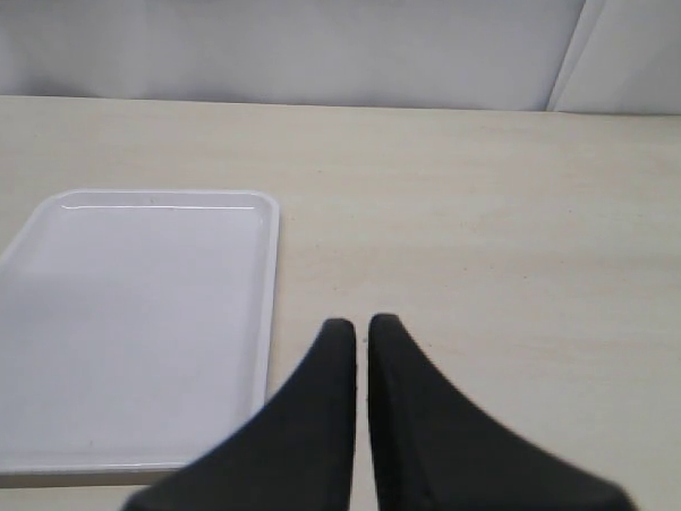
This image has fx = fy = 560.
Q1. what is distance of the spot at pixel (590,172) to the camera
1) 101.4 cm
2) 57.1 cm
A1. 2) 57.1 cm

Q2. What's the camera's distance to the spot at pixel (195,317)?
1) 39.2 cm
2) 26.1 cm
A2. 1) 39.2 cm

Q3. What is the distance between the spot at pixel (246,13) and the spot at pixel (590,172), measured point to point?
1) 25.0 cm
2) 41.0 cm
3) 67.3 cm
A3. 2) 41.0 cm

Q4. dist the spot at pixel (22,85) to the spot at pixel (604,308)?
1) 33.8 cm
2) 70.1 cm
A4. 2) 70.1 cm

